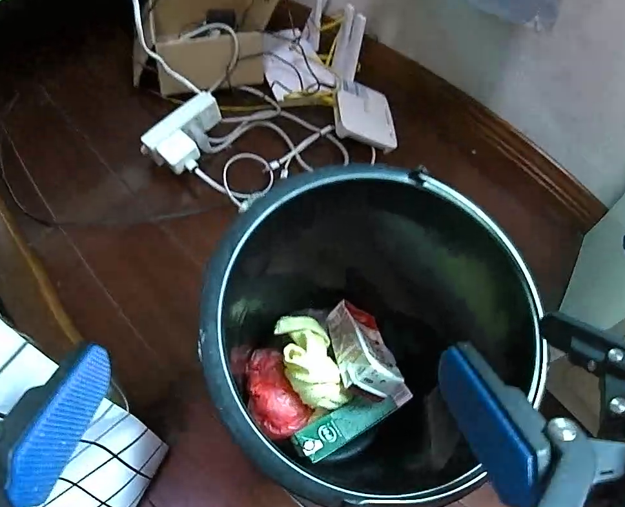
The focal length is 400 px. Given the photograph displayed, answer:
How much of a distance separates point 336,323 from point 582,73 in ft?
1.88

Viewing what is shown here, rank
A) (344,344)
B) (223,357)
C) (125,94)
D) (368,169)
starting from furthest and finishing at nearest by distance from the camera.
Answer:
(125,94), (344,344), (368,169), (223,357)

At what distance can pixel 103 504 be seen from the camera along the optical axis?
26.0cm

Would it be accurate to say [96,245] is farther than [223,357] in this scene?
Yes

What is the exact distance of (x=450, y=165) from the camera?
67.3 centimetres

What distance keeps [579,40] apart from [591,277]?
0.38 metres

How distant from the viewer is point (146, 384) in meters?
0.41

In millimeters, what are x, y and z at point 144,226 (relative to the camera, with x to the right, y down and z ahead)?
(-234, -37, 514)

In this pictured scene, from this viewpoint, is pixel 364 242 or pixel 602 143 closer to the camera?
pixel 364 242

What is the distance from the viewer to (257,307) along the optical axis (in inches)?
14.34

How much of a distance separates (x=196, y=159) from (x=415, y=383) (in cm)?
44.3

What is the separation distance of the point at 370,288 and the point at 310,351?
0.301 feet

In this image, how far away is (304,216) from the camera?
0.30 metres

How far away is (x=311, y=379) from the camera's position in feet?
1.17

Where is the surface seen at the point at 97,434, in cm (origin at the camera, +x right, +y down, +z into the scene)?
(-14.6, 13.0, 22.5)

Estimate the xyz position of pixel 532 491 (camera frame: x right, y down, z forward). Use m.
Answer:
(0.049, 0.051, 0.063)

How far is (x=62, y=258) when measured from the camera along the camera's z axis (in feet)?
1.53

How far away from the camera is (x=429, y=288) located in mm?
365

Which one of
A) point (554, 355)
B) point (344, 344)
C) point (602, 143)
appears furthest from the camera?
point (602, 143)

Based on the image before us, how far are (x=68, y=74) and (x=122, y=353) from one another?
0.63 metres

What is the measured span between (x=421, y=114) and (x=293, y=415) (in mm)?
613

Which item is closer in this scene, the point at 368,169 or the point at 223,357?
the point at 223,357

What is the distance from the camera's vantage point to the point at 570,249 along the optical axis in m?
0.62
